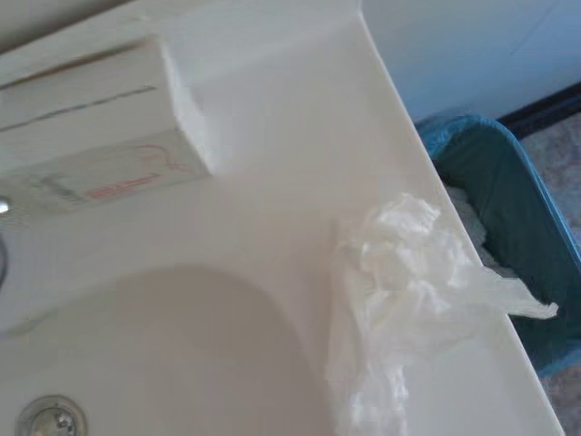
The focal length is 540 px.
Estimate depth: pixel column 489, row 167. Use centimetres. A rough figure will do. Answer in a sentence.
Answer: Pixel column 489, row 167 lies at roughly 86 cm from the camera.
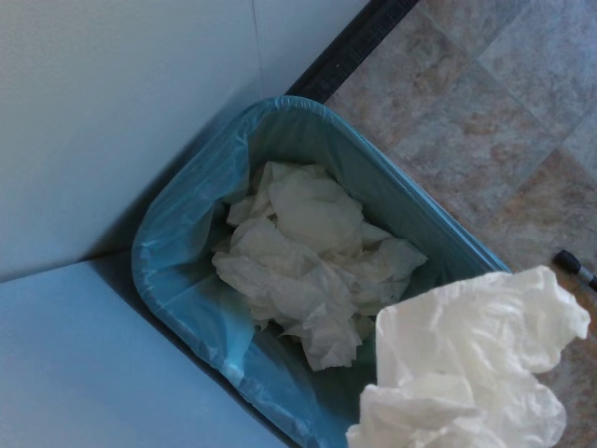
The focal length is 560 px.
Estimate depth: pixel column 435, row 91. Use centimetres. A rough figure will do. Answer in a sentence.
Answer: Pixel column 435, row 91 lies at roughly 96 cm from the camera.
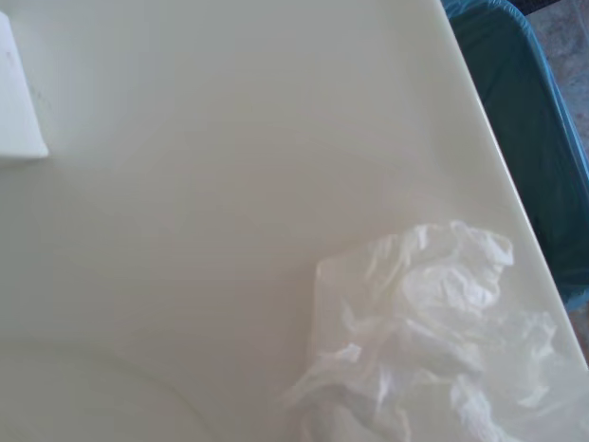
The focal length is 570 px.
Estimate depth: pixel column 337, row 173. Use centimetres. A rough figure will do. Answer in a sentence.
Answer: Pixel column 337, row 173 lies at roughly 17 cm from the camera.
